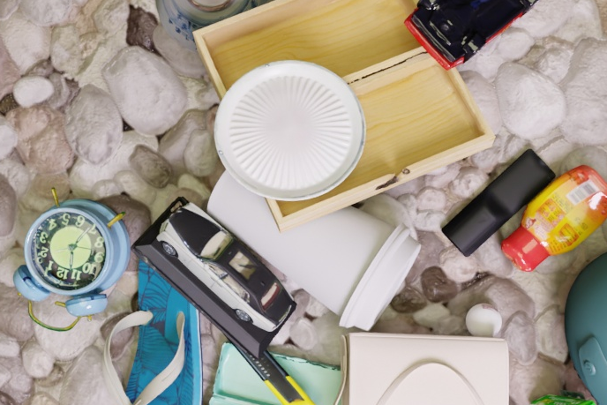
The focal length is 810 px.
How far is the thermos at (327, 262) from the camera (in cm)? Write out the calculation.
Edges: (210, 194), (400, 290)
Physical span across the view ≈ 23.7 cm
Apparent span = √((400 - 210)² + (290 - 194)²) = 213 px
Depth = focal length · physical span / apparent span = 810 · 23.7 / 213 = 90.1 cm
